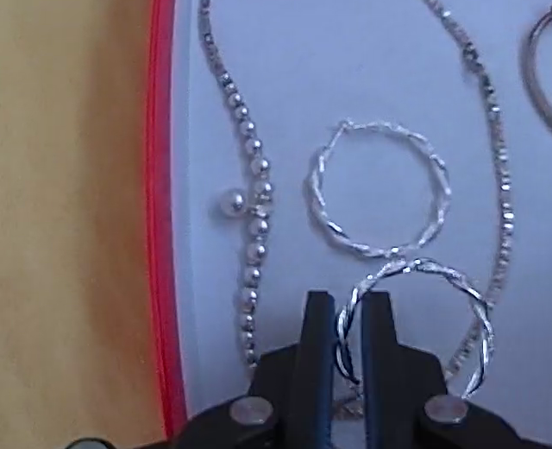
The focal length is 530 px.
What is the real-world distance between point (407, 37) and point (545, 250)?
0.080 metres

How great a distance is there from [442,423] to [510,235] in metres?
0.085

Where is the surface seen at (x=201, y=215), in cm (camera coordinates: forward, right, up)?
(14.3, -2.0, 0.2)

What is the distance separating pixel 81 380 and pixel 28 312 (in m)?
0.024

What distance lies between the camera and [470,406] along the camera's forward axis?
0.078 meters

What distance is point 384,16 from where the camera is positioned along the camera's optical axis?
0.158 metres

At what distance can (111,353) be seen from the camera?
13.4 cm

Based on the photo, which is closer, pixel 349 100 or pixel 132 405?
pixel 132 405

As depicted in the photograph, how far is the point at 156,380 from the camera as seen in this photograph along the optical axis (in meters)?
0.133

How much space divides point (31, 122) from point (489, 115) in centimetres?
14.1

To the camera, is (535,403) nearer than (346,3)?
Yes

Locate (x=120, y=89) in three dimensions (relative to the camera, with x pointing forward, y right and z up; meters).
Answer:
(0.149, -0.047, 0.039)

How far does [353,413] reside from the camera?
0.134 meters

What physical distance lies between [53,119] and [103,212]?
34 mm

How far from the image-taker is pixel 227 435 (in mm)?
77

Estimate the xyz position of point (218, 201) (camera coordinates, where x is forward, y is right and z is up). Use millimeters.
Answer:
(144, -16, 6)

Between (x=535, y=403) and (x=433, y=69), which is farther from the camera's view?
(x=433, y=69)

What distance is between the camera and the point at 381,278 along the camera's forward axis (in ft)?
0.462

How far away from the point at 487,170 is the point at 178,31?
0.322 feet

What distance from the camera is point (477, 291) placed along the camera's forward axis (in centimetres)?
14.0

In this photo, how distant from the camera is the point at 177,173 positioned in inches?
5.06
